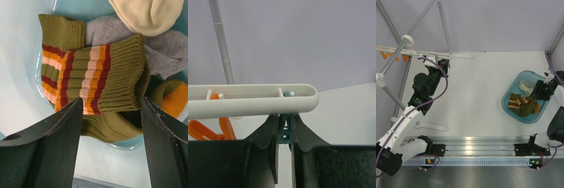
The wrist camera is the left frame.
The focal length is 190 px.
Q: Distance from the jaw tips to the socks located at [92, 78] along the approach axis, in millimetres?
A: About 41 mm along the axis.
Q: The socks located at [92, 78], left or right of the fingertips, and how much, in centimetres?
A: Just about 2.0 cm left.
